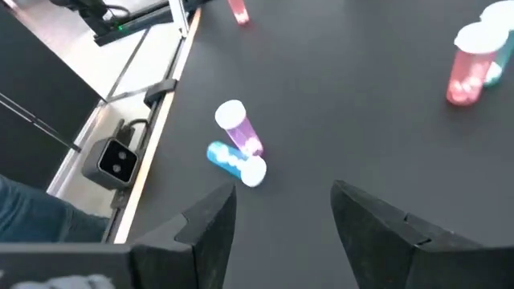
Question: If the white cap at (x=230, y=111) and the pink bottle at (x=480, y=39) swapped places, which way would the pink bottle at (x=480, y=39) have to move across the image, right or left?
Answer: left

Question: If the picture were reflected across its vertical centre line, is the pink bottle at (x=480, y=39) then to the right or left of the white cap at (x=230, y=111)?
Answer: left

